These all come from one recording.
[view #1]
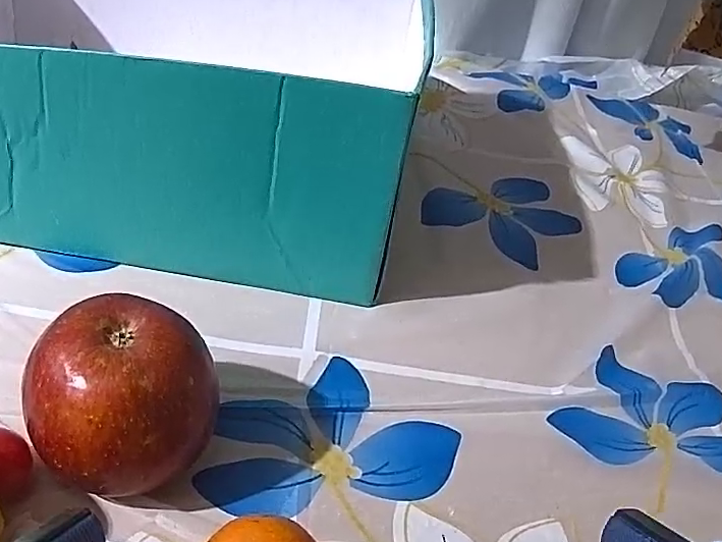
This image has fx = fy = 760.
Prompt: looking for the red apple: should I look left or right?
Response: Left.

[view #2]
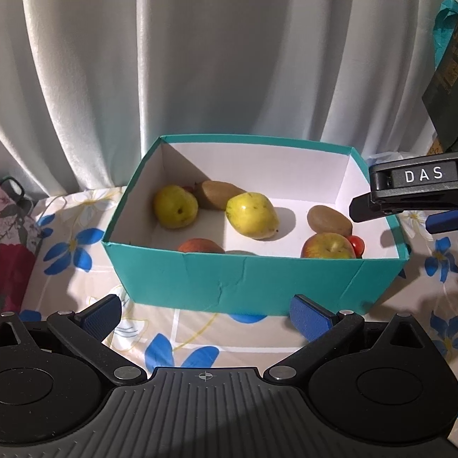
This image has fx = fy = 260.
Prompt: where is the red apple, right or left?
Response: Right.

